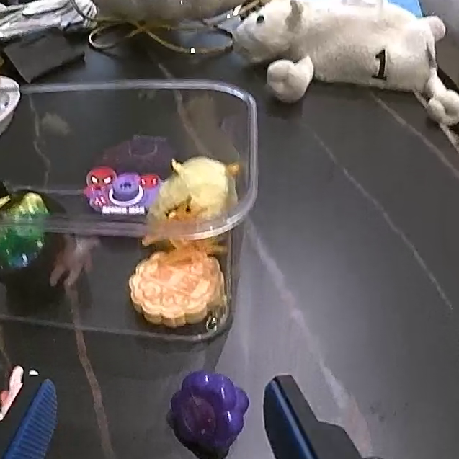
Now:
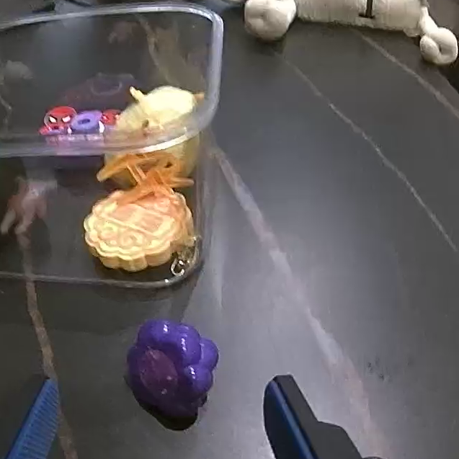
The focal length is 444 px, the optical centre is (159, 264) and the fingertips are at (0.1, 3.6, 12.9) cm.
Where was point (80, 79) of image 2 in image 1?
[117, 140]
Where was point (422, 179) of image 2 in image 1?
[425, 242]
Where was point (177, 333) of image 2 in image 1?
[217, 383]
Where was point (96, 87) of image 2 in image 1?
[134, 149]
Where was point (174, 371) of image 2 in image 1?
[213, 415]
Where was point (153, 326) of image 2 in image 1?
[196, 377]
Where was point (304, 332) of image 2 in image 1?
[318, 380]
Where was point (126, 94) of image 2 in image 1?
[165, 163]
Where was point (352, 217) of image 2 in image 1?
[361, 277]
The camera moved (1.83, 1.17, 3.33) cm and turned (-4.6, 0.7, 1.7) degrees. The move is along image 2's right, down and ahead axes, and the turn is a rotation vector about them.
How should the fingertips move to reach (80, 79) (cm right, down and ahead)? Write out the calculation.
In image 1: (117, 140)
Lens distortion: too large to triangulate
Depth by eye: about 28.3 cm
Right of the camera: about -5.5 cm
Down from the camera: about -12.7 cm
From the fingertips = (right, down, depth) - fingertips = (-5.5, -12.7, 28.3) - (0.1, 3.6, 12.9) = (-5.6, -16.3, 15.4) cm
Is that point where the fingertips would close? no
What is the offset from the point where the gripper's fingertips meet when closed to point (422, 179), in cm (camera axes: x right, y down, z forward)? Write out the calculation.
In image 1: (425, 242)
Lens distortion: too large to triangulate
Depth by eye: about 25.9 cm
Right of the camera: about 17.8 cm
Down from the camera: about -5.7 cm
From the fingertips = (right, down, depth) - fingertips = (17.8, -5.7, 25.9) - (0.1, 3.6, 12.9) = (17.7, -9.3, 13.0) cm
Is that point where the fingertips would close? no
